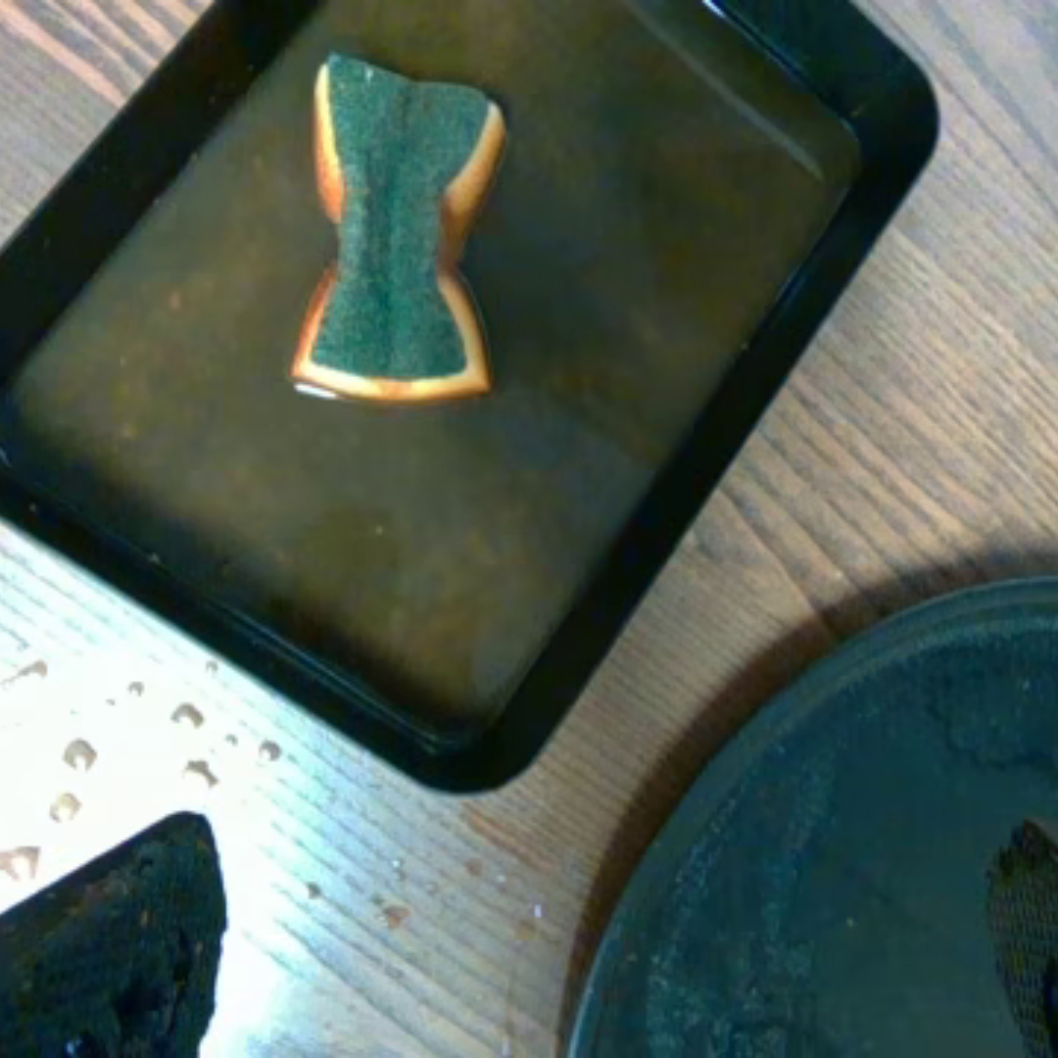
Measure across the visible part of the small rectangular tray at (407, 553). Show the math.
Real size: about 19.0 cm
Edge pixels: (151, 83), (727, 460)
Size in pixels = sqrt((727 - 151)^2 + (460 - 83)^2) = 688 px
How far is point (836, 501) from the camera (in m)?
0.338
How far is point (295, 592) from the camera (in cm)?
28.5
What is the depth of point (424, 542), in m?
0.296
